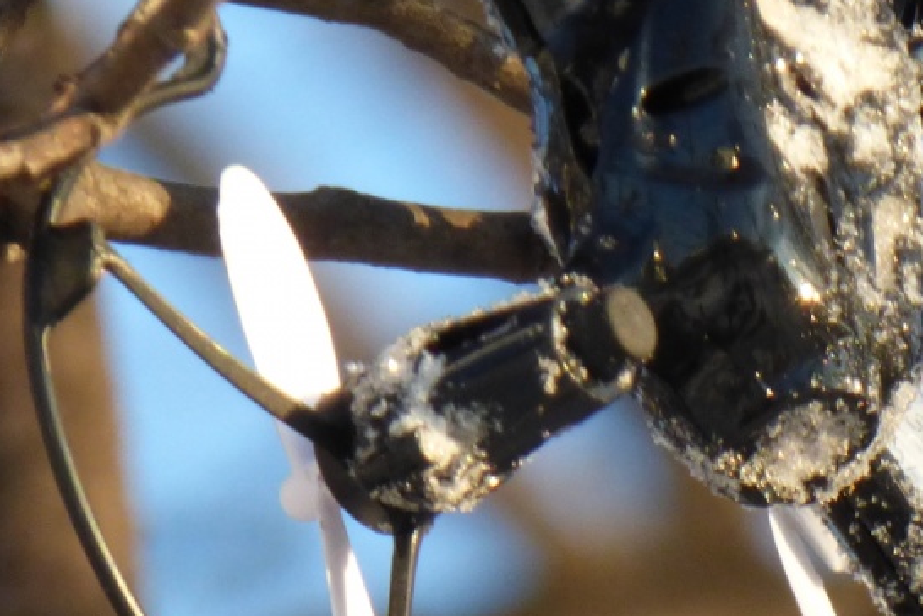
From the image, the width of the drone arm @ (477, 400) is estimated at 1.0 cm.
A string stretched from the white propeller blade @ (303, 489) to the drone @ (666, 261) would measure 2.8 cm.
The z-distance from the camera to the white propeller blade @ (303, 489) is 26.7 cm.
